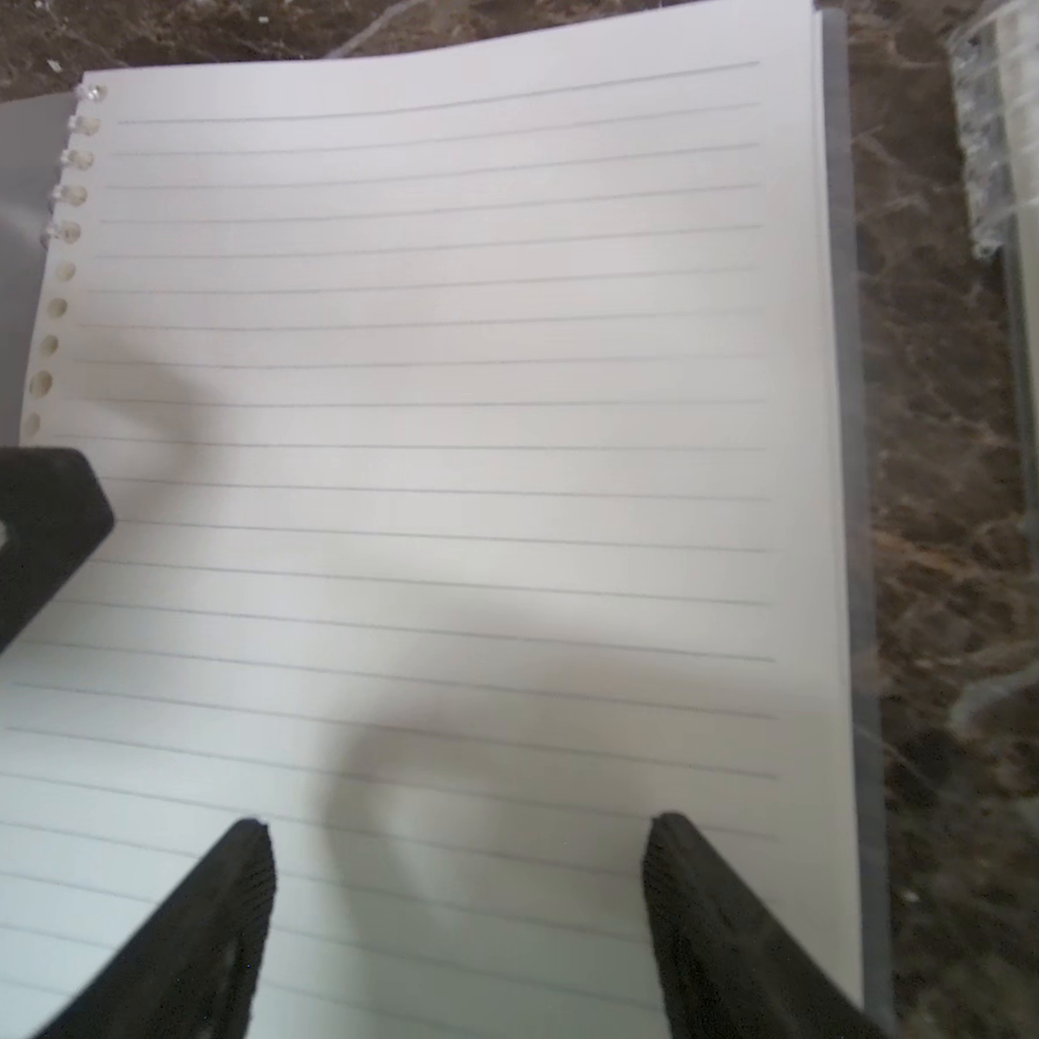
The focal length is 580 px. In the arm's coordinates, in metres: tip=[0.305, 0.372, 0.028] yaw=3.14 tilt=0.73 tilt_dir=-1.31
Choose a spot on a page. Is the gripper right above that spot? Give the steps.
Page: pixel (435, 377)
Where the gripper would land: (476, 827)
Error right in the image ≈ -0.007 m
Error up in the image ≈ 0.083 m
Image right, in the arm's axes = (cos(yaw), sin(yaw)) = (cos(3.14), sin(3.14)) = (-1.000, 0.002)
Image up, in the arm's axes = (-sin(yaw), cos(yaw)) = (-0.002, -1.000)
Move = error right * image right + error up * image up = -0.007 * (-1.000, 0.002) + 0.083 * (-0.002, -1.000) = (0.007, -0.083) m
Target = tip + move = (0.305, 0.372) + (0.007, -0.083) = (0.312, 0.289) m
Distance to move = sqrt(0.007^2 + (-0.083)^2) = 0.083 m
Lined up (within 0.02 m)? 0.083 >= 0.02, so no
